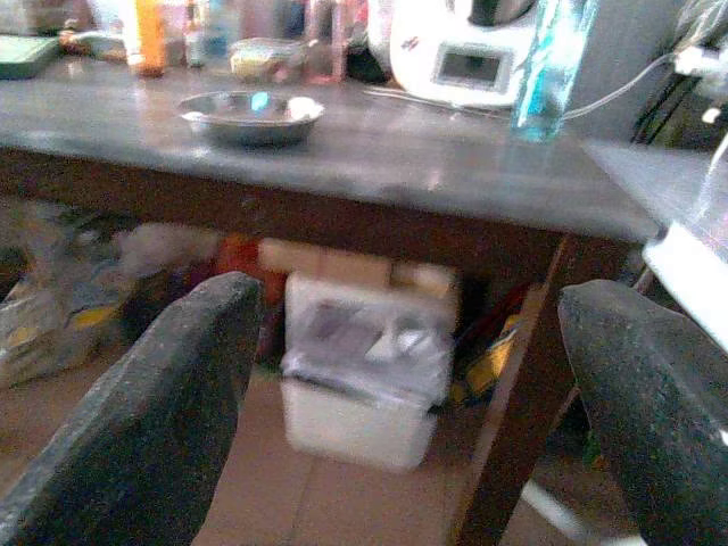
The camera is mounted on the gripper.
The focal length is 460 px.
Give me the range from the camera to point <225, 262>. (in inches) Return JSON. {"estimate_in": 42.3}
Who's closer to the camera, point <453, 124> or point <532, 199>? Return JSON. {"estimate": "point <532, 199>"}
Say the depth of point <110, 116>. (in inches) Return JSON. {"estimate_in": 20.1}
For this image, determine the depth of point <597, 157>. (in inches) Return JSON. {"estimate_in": 21.8}
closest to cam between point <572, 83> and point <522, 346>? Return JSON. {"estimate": "point <522, 346>"}
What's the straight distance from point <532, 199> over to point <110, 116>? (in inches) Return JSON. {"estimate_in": 17.9}
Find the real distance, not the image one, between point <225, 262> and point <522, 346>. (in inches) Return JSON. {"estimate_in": 29.9}
